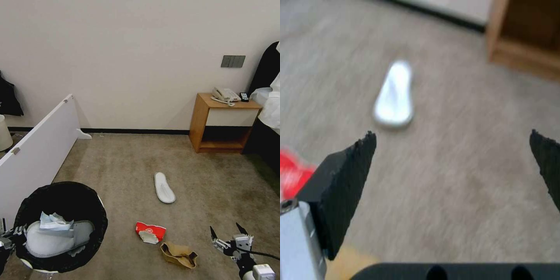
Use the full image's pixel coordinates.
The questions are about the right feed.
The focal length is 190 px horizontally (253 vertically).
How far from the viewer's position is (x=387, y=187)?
0.429m

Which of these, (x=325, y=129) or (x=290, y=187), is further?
(x=325, y=129)

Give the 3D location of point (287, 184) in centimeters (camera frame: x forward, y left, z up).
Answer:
(36.7, 23.6, -6.0)

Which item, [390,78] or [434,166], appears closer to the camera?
[434,166]

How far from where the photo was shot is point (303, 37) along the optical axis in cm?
78.8

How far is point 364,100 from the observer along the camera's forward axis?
603mm

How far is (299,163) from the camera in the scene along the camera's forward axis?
417 millimetres

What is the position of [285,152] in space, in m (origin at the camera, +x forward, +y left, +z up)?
(0.453, 0.296, -0.021)

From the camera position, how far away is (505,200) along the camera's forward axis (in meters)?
0.442

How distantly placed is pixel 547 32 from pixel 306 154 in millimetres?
1243

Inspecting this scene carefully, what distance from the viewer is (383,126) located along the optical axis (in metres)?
0.544

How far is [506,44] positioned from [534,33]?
1.086 ft

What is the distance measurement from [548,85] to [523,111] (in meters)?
0.298

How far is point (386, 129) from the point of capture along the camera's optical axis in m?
0.540

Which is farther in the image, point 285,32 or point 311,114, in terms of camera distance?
point 285,32

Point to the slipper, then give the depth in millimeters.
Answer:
(395, 95), 587 millimeters

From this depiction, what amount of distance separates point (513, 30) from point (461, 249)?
1061 mm

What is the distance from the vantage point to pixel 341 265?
31.2 cm
